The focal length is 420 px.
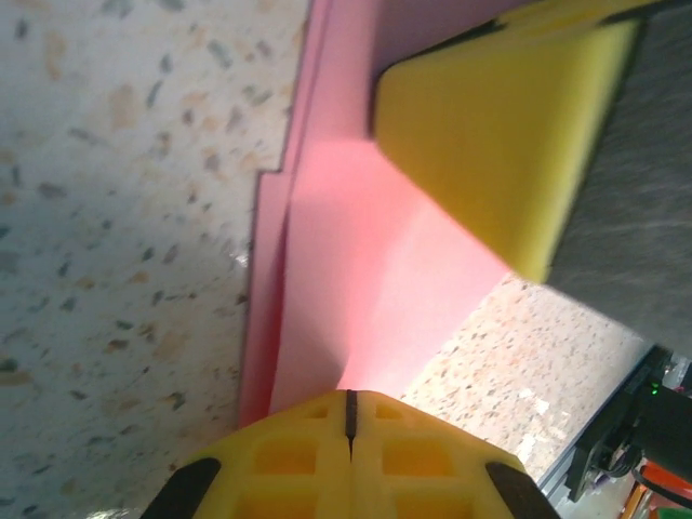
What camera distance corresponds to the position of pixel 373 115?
0.079 metres

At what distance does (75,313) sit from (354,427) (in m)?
0.047

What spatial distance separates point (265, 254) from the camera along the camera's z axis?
2.90 inches

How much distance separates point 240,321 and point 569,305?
0.550ft

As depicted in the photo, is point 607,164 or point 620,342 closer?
point 607,164

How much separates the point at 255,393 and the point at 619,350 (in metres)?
0.299

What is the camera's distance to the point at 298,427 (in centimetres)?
7.3

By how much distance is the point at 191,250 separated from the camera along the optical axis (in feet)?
0.212

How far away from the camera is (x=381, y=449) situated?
6.8 cm

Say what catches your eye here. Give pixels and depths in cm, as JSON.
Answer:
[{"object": "paper", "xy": [357, 270], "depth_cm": 9.0}]

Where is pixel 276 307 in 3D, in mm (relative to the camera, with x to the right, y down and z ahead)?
(-13, 9, 79)

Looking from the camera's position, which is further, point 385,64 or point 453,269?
point 453,269

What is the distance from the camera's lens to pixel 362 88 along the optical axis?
7.5cm

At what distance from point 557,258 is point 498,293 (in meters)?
0.081

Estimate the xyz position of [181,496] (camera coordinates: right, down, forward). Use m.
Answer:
(-0.022, 0.032, 0.056)

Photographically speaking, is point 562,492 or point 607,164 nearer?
point 607,164

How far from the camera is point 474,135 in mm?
61

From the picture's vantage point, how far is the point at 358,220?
85 millimetres
